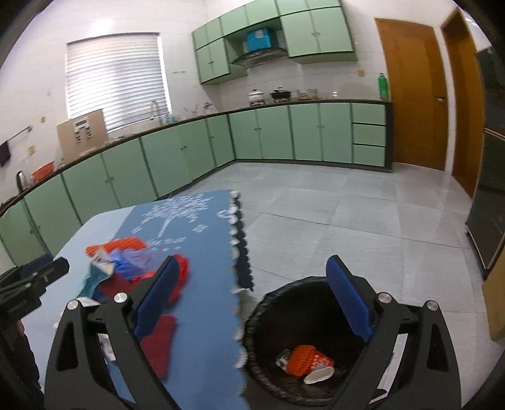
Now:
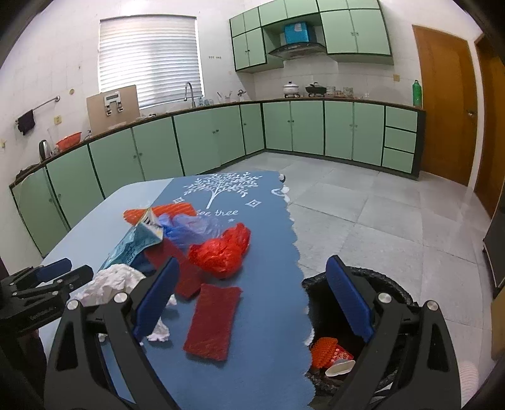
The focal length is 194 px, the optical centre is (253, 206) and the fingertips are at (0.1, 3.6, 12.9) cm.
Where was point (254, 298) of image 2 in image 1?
[191, 324]
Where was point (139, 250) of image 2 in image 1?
[95, 284]
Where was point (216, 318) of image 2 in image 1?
[156, 343]
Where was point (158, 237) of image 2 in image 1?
[107, 272]
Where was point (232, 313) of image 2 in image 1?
[168, 339]
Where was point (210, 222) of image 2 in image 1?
[150, 255]
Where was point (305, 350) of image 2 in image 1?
[237, 372]
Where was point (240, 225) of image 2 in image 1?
[175, 256]
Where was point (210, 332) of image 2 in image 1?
[151, 355]
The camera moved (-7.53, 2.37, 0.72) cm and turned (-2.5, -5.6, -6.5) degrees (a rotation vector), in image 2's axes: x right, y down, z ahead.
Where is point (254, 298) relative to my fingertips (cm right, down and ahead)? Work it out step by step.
Same point in image 1: (191, 324)
Lens distortion: too large to triangulate
Estimated depth ≈ 20.6 cm
Right of the camera ≈ 0.1 cm
Down from the camera ≈ 10.6 cm
From the fingertips = (right, down, depth) - fingertips = (0.1, 10.6, 20.6) - (0.1, 3.6, 12.9) = (0.0, 7.0, 7.7) cm
Between the fingers? no
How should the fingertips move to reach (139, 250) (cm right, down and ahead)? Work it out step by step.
Same point in image 1: (95, 284)
Lens distortion: too large to triangulate
Estimated depth ≈ 21.3 cm
Right of the camera ≈ -14.7 cm
Down from the camera ≈ 5.7 cm
From the fingertips = (right, down, depth) - fingertips = (-14.7, 5.7, 21.3) - (0.1, 3.6, 12.9) = (-14.8, 2.1, 8.4) cm
Between the fingers? no
